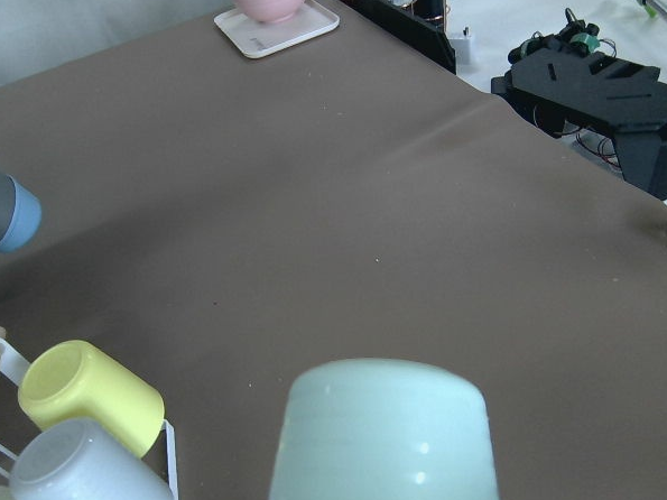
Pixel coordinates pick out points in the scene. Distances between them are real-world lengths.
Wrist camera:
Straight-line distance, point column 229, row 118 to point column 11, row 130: fifty centimetres.
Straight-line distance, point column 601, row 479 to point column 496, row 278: twenty-one centimetres.
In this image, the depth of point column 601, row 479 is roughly thirty-nine centimetres.
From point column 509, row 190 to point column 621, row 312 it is twenty centimetres.
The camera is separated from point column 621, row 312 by forty-eight centimetres.
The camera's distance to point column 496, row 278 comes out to fifty-four centimetres.
